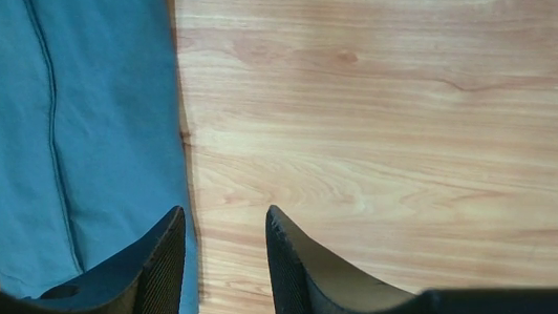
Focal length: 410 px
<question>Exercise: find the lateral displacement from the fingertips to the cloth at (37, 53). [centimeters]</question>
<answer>Left 11.2 centimeters</answer>
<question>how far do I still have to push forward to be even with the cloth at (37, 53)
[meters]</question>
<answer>About 0.119 meters</answer>
